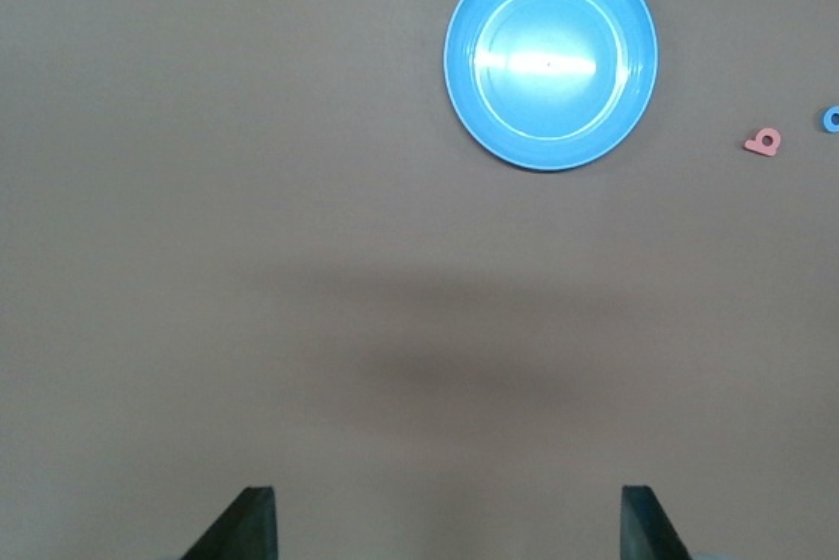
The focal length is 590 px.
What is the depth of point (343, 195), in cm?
58.7
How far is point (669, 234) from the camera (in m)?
0.596
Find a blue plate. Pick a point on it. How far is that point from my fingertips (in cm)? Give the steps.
Where the fingertips would meet: at (450, 497), depth ≈ 16.4 cm
Blue plate: at (551, 36), depth ≈ 54.8 cm
Forward = object depth − fingertip depth = 54.8 − 16.4 = 38.4 cm
Right of the fingertips ≈ 7.0 cm
Down from the fingertips ≈ -28.8 cm
Straight-line distance = √(forward² + right² + down²) = √(38.4² + 7.0² + (-28.8)²) = 48.5 cm
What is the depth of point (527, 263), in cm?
60.2
